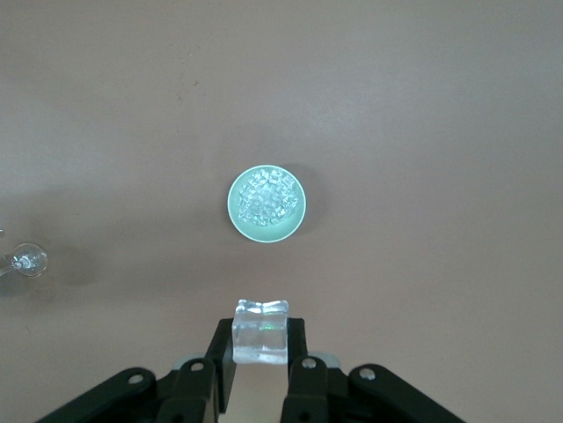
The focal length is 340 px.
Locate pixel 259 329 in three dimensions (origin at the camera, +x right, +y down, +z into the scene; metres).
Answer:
(-0.010, 0.049, 0.142)

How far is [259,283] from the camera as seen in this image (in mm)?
663

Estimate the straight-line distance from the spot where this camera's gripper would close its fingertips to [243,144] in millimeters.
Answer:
494

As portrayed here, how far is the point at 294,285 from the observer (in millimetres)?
663

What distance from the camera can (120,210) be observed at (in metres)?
0.643

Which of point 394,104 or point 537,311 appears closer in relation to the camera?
point 394,104

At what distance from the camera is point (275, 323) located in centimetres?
14.3

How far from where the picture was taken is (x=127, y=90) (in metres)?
0.604

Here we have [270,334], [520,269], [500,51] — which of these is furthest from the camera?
[520,269]

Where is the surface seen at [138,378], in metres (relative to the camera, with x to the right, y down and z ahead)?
(-0.046, 0.052, 0.107)

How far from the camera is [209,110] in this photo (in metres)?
0.608

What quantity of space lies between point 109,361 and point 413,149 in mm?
736

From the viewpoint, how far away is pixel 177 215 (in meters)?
0.643

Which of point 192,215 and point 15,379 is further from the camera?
point 15,379

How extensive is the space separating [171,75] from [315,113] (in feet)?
0.866

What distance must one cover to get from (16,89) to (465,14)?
800mm

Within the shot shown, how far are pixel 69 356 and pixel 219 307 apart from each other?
0.337 meters

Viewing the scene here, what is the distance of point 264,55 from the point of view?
1.937 feet

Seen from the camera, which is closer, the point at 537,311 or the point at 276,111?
the point at 276,111

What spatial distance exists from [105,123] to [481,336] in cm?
83.2

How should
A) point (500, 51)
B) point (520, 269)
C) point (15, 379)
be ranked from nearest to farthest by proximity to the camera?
1. point (500, 51)
2. point (520, 269)
3. point (15, 379)

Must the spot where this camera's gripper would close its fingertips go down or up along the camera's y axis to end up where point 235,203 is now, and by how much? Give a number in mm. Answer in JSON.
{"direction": "up", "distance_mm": 77}

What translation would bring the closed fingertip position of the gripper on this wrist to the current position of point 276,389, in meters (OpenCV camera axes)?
(-0.003, 0.308, 0.540)

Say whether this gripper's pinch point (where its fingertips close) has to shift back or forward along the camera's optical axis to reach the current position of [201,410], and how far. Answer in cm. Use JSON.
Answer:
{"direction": "back", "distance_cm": 7.5}

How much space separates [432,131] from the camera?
0.608 meters

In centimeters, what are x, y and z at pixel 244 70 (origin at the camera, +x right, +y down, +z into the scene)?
(-6.9, -24.9, 59.5)

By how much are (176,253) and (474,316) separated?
0.599 metres
